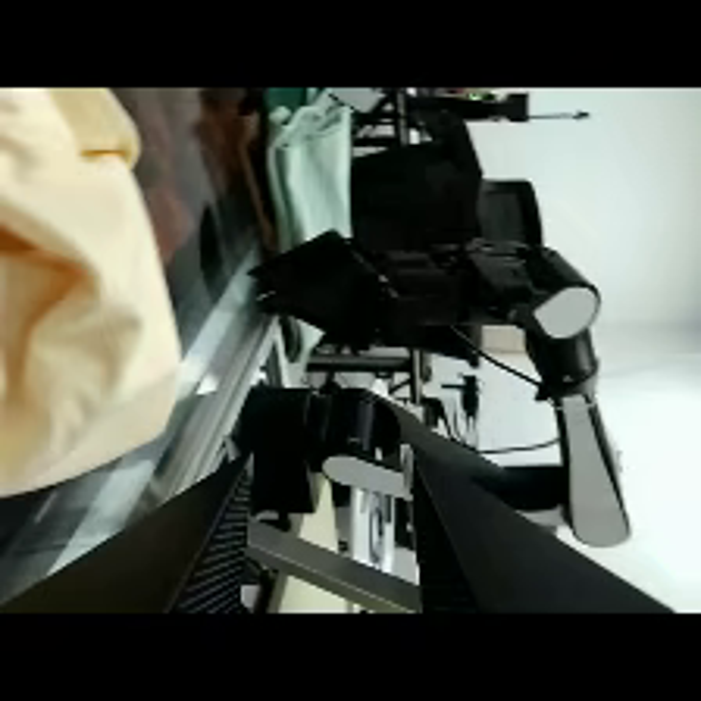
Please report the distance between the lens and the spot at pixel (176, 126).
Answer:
668 mm.
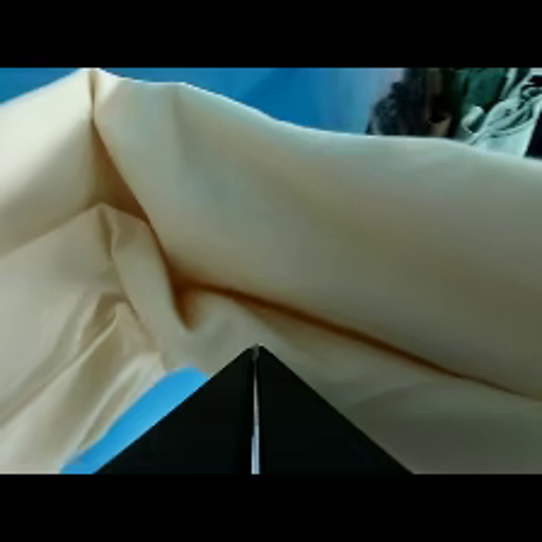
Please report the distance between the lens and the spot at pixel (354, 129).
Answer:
435 mm.
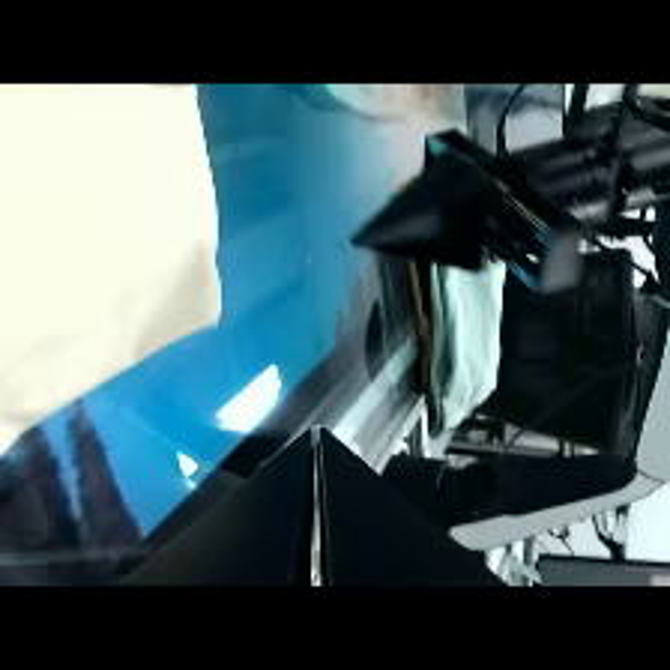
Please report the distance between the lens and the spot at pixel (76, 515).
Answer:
440 mm.
